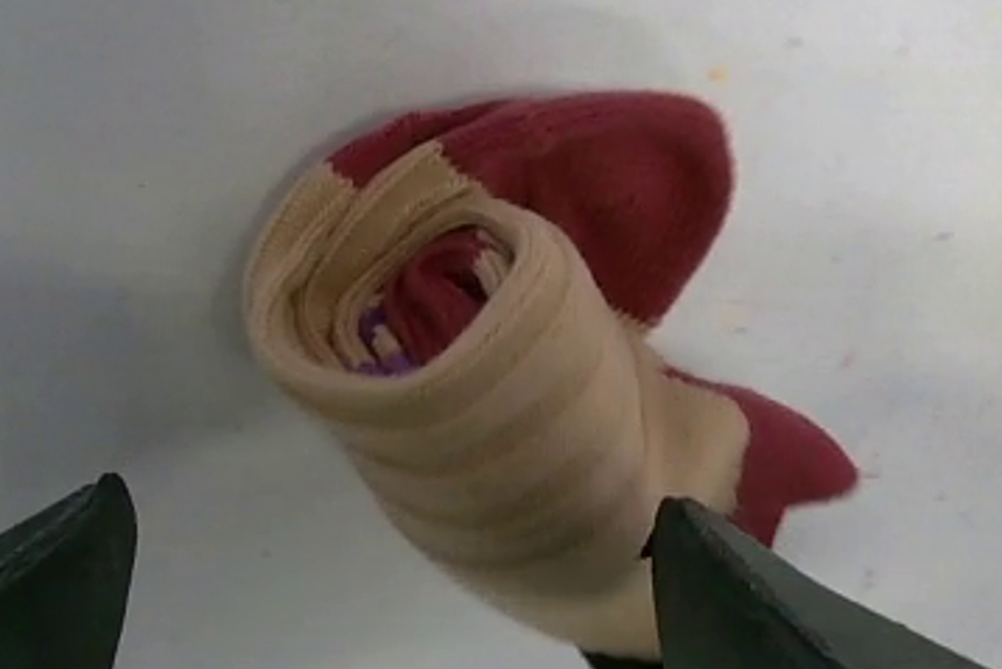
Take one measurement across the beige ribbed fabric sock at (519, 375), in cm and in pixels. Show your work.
Actual size: about 4.7 cm
Edge pixels: (383, 512), (601, 294)
Size in the image = sqrt((601 - 383)^2 + (512 - 294)^2) = 308 px
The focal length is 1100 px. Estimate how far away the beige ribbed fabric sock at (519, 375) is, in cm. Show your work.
Distance from the camera = focal length * actual size / size in the image = 1100 * 4.7 / 308 = 16.8 cm
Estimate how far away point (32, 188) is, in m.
0.162
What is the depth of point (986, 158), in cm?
27.8
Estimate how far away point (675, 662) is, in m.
0.135
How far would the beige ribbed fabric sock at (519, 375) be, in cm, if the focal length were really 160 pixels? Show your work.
Distance from the camera = focal length * actual size / size in the image = 160 * 4.7 / 308 = 2.4 cm
